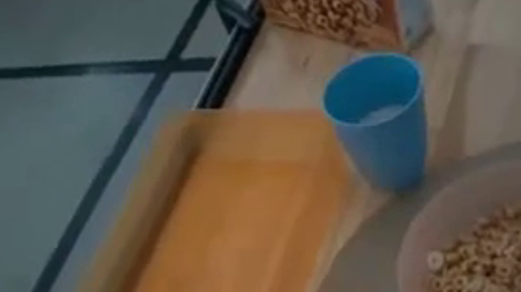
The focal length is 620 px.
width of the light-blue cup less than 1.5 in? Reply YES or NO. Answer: NO.
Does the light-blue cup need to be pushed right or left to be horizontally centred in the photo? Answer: Left.
